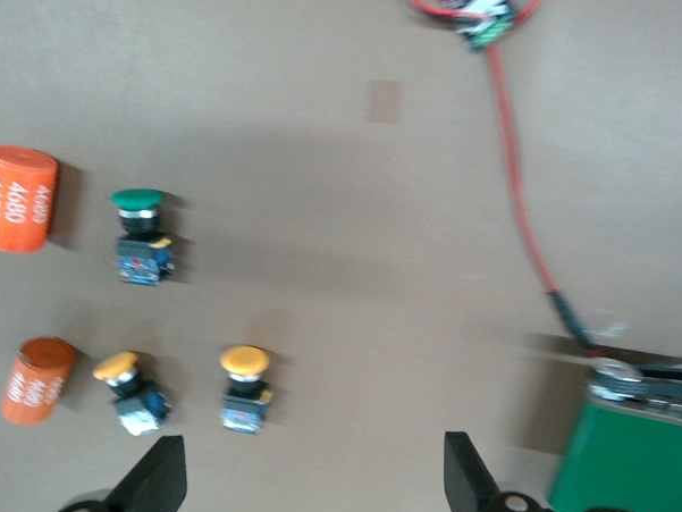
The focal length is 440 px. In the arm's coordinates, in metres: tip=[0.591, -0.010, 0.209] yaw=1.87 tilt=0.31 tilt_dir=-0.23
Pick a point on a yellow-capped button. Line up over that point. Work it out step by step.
Yellow-capped button: at (242, 360)
Where the gripper would land: (373, 260)
Offset right in the image ~ -0.117 m
Offset up in the image ~ -0.092 m
Image right, in the arm's axes = (cos(yaw), sin(yaw)) = (cos(1.87), sin(1.87)) = (-0.295, 0.956)
Image up, in the arm's axes = (-sin(yaw), cos(yaw)) = (-0.956, -0.295)
Move = offset right * image right + offset up * image up = -0.117 * (-0.295, 0.956) + (-0.092) * (-0.956, -0.295) = (0.122, -0.085) m
Target = tip + move = (0.591, -0.010) + (0.122, -0.085) = (0.713, -0.095) m
Distance to move = sqrt(0.122**2 + (-0.085)**2) = 0.149 m
Lined up already (within 0.02 m)? 0.149 >= 0.02, so no
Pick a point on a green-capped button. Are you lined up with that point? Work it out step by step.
Green-capped button: at (131, 199)
Where the gripper would land: (373, 260)
Offset right in the image ~ -0.195 m
Offset up in the image ~ 0.055 m
Image right, in the arm's axes = (cos(yaw), sin(yaw)) = (cos(1.87), sin(1.87)) = (-0.295, 0.956)
Image up, in the arm's axes = (-sin(yaw), cos(yaw)) = (-0.956, -0.295)
Move = offset right * image right + offset up * image up = -0.195 * (-0.295, 0.956) + 0.055 * (-0.956, -0.295) = (0.005, -0.203) m
Target = tip + move = (0.591, -0.010) + (0.005, -0.203) = (0.596, -0.213) m
Distance to move = sqrt(0.005**2 + (-0.203)**2) = 0.203 m
Lined up (within 0.02 m)? 0.203 >= 0.02, so no
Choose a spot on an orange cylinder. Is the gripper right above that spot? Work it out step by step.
Orange cylinder: at (19, 175)
Where the gripper would land: (373, 260)
Offset right in the image ~ -0.282 m
Offset up in the image ~ 0.077 m
Image right, in the arm's axes = (cos(yaw), sin(yaw)) = (cos(1.87), sin(1.87)) = (-0.295, 0.956)
Image up, in the arm's axes = (-sin(yaw), cos(yaw)) = (-0.956, -0.295)
Move = offset right * image right + offset up * image up = -0.282 * (-0.295, 0.956) + 0.077 * (-0.956, -0.295) = (0.010, -0.292) m
Target = tip + move = (0.591, -0.010) + (0.010, -0.292) = (0.601, -0.302) m
Distance to move = sqrt(0.010**2 + (-0.292)**2) = 0.292 m
Lined up (within 0.02 m)? 0.292 >= 0.02, so no
